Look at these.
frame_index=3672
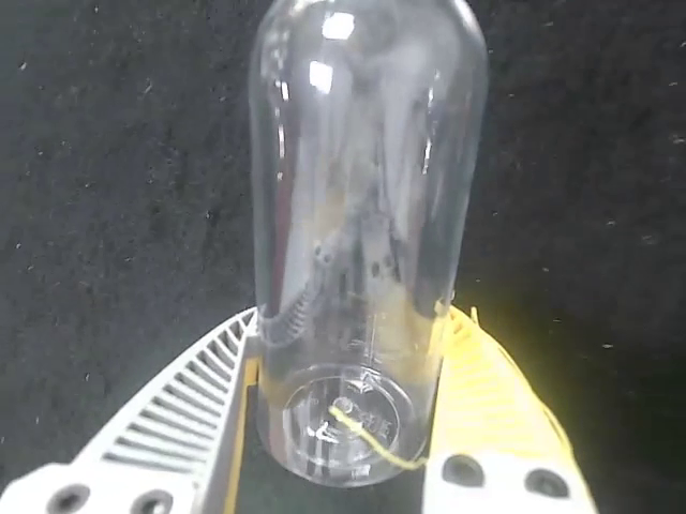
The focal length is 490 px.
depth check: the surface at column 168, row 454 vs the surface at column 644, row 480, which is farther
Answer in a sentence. The surface at column 644, row 480 sits farther back.
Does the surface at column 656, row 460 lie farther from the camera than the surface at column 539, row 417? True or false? true
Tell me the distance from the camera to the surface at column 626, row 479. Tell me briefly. Looks like 5.6 inches.
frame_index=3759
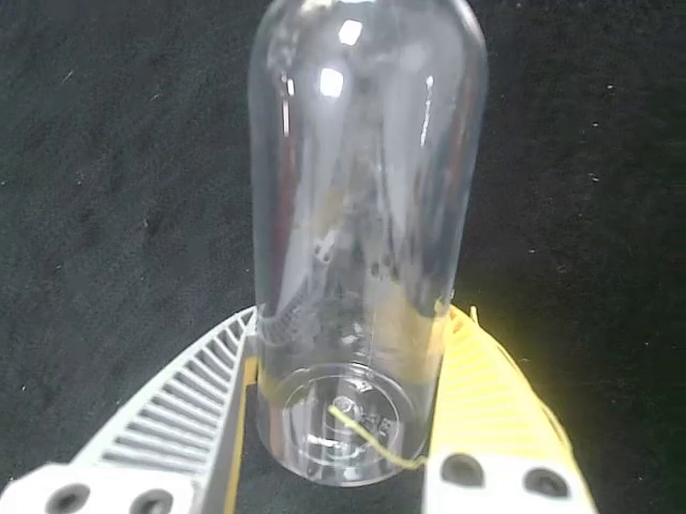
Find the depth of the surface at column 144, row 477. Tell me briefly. Depth: 3.0 inches.
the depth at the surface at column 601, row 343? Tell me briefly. Estimated at 6.6 inches.
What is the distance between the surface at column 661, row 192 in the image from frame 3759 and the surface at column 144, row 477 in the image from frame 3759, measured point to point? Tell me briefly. approx 6.9 inches
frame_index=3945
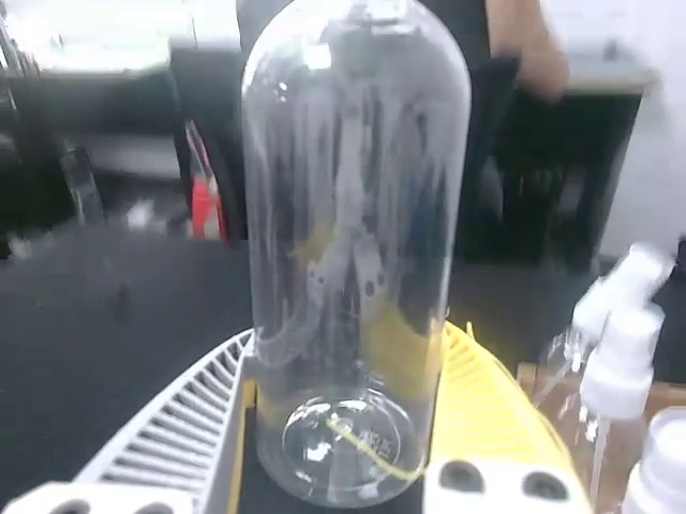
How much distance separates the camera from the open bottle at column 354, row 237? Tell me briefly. Estimated at 3.7 inches.
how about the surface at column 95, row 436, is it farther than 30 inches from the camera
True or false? false
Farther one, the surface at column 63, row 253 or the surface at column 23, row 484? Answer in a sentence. The surface at column 63, row 253 is further away.
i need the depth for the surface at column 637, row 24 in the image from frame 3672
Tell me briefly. 6.2 inches, roughly.
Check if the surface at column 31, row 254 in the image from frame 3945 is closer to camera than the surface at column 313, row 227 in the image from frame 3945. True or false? false
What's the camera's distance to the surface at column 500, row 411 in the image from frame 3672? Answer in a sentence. That's 3.6 inches.
